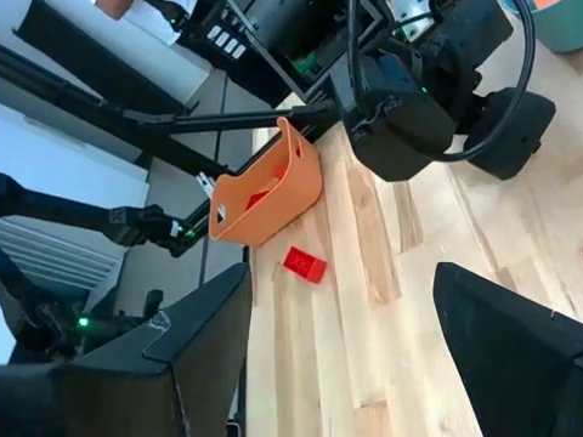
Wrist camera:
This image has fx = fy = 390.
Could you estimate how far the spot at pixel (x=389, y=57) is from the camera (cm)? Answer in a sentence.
That's 25.1cm.
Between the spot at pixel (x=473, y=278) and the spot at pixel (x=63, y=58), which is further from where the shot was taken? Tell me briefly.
Looks like the spot at pixel (x=63, y=58).
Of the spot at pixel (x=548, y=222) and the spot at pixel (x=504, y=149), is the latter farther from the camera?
No.
